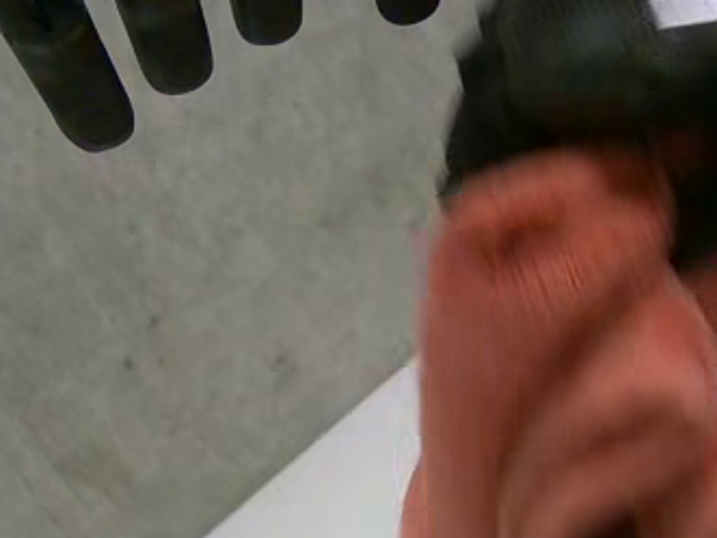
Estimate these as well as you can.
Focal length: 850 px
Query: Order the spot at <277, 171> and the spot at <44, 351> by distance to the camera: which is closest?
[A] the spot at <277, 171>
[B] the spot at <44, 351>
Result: [B]
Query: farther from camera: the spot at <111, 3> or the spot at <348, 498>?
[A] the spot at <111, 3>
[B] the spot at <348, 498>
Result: [A]
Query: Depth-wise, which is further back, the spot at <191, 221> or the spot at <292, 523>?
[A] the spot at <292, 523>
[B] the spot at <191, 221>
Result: [B]
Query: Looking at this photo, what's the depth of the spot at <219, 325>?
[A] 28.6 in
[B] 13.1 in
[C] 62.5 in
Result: [A]
